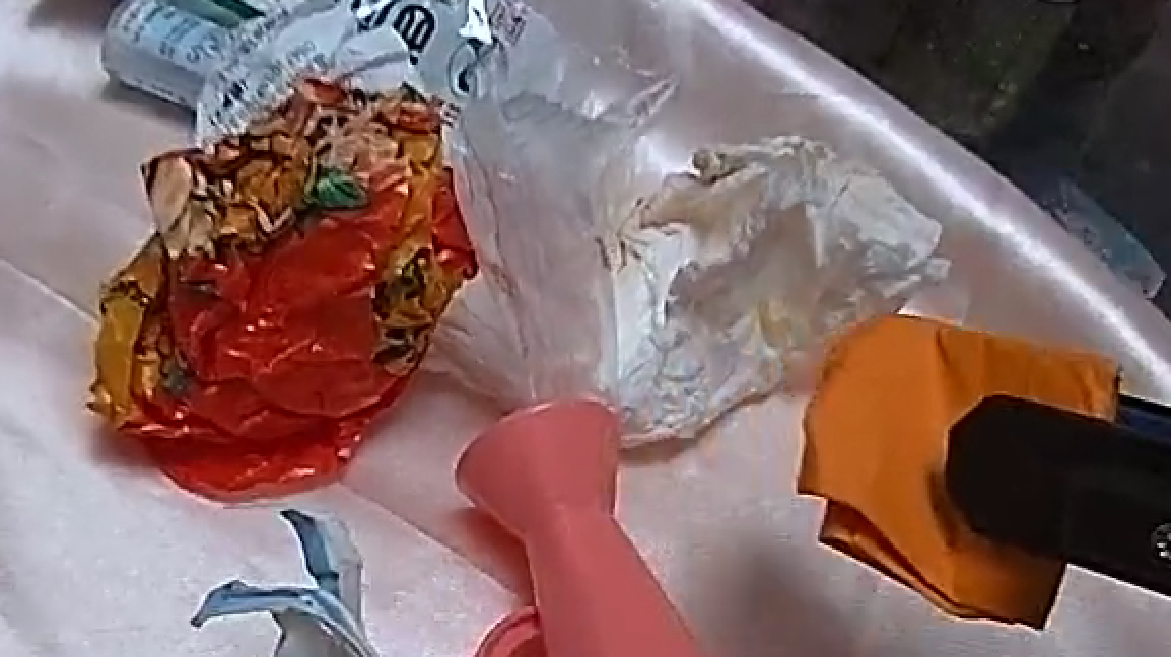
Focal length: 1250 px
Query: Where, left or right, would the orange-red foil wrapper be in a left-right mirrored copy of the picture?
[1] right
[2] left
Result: [1]
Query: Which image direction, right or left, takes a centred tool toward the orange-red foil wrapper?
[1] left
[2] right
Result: [1]
